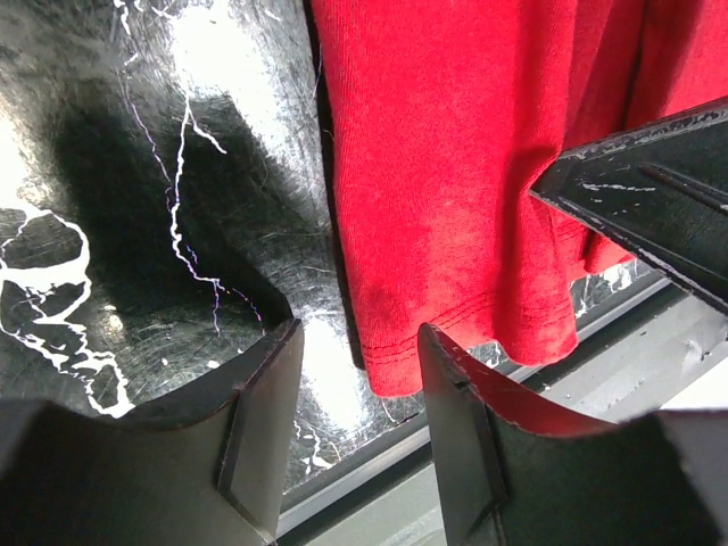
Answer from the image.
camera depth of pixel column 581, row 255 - 205 millimeters
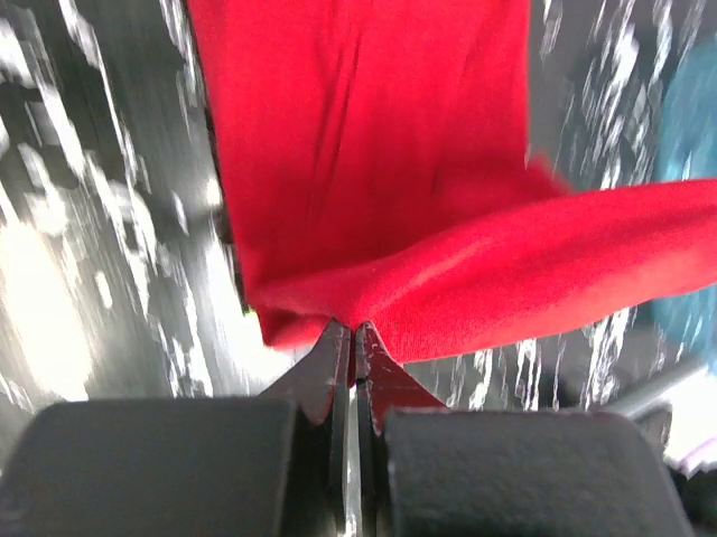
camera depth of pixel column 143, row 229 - 242 millimeters
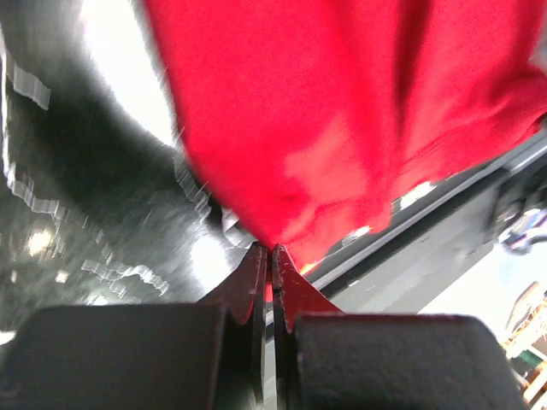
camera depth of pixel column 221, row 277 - 184 millimeters
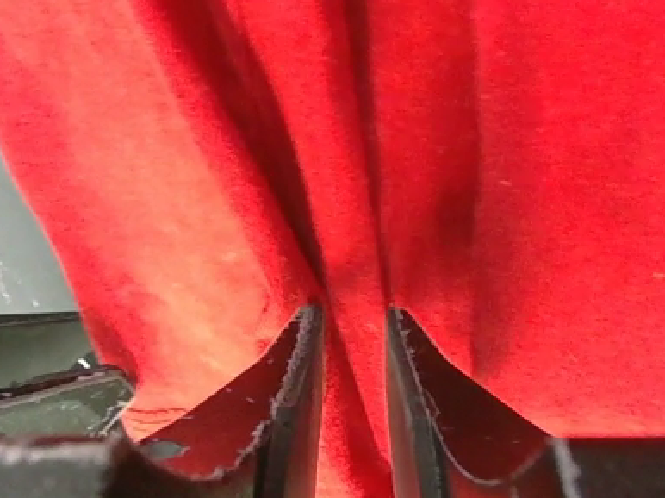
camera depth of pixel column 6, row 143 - 175 millimeters
